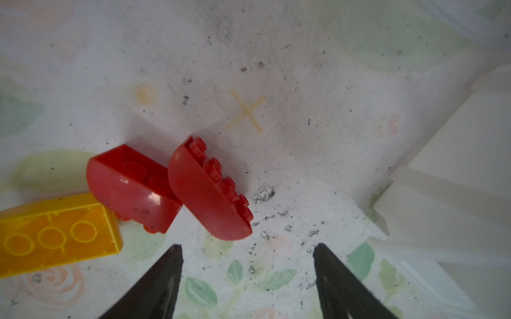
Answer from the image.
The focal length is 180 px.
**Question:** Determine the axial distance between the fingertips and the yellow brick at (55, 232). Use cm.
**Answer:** 0.8 cm

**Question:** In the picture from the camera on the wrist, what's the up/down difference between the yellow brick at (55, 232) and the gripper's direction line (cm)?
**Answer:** up by 0.7 cm

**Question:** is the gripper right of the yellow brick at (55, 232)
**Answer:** yes

